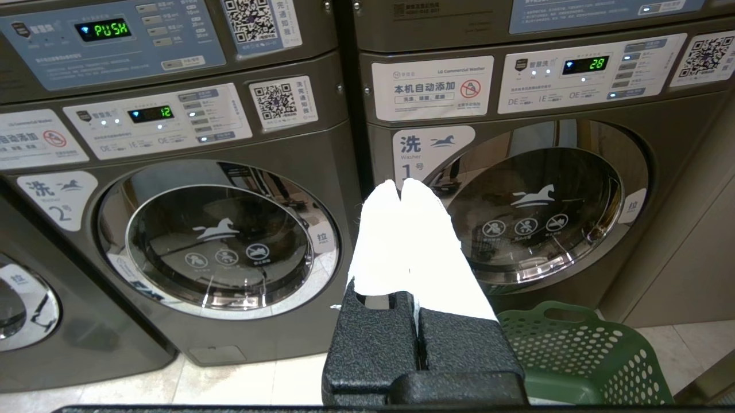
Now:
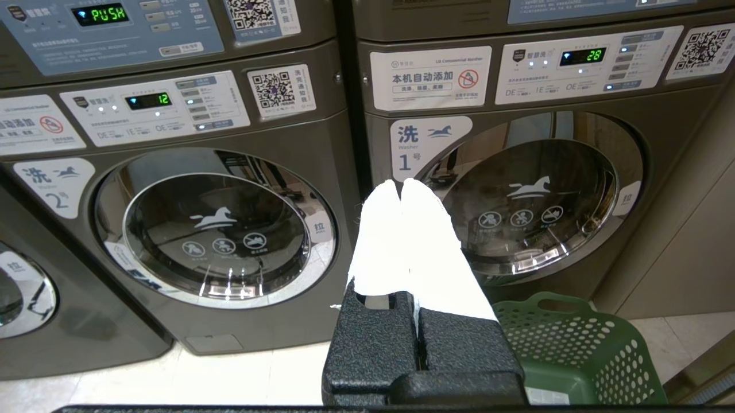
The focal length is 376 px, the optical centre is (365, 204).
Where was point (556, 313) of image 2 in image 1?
[562, 322]
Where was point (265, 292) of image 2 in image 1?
[268, 303]
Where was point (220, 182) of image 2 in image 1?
[223, 193]
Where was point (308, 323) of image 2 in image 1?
[312, 334]
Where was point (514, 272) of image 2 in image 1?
[519, 280]
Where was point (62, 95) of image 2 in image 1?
[65, 109]
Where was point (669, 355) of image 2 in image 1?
[679, 365]
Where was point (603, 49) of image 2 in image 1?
[606, 57]
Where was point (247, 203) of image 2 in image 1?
[250, 214]
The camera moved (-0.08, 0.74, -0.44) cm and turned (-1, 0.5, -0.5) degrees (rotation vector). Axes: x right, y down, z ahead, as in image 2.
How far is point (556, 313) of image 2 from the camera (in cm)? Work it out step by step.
Same point in image 1: (562, 322)
Lens distortion: small
Corrected for the turn = (562, 322) rotated by (1, -0.5, 0.5) degrees = (556, 316)
Shift in y = 316 - 313 = 3 px, too small to triangulate
Estimated depth ≈ 100.7 cm
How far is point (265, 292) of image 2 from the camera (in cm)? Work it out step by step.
Same point in image 1: (268, 303)
Lens distortion: small
Corrected for the turn = (268, 303) rotated by (1, -0.5, 0.5) degrees = (264, 295)
Shift in y = 295 - 292 = 3 px, too small to triangulate
Estimated depth ≈ 102.3 cm
